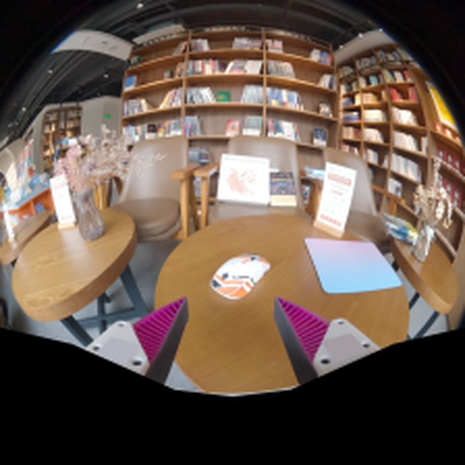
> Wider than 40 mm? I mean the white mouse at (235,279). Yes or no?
yes
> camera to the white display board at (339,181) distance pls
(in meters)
0.455 m
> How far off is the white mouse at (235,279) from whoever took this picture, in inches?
11.9 in
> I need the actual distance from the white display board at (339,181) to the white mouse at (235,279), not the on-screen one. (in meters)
0.414 m
